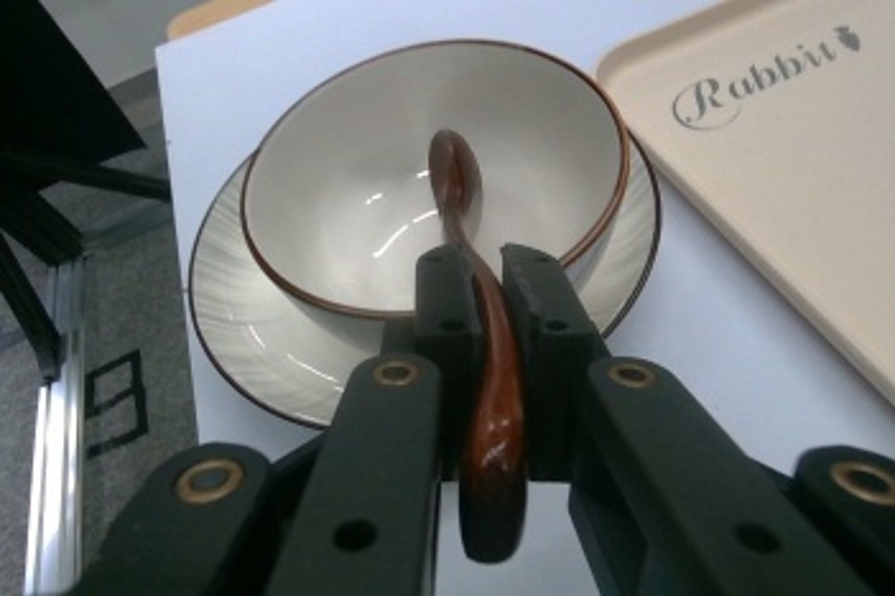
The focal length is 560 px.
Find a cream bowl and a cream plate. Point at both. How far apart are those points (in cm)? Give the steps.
Cream bowl: pixel (340, 215), depth: about 21.5 cm
Cream plate: pixel (286, 360), depth: about 19.8 cm
Difference in the image plane: about 5.7 cm
Depth difference = 21.5 - 19.8 = 1.7 cm
Total distance = sqrt(difference in the image plane^2 + depth difference^2) = sqrt(5.7^2 + 1.7^2) = 5.9 cm
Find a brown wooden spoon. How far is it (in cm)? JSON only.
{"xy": [493, 452], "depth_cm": 8.0}
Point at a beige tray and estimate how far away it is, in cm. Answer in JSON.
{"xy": [801, 105], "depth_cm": 24.6}
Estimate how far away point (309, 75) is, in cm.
33.8
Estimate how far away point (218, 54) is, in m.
0.376
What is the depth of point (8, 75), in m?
1.040
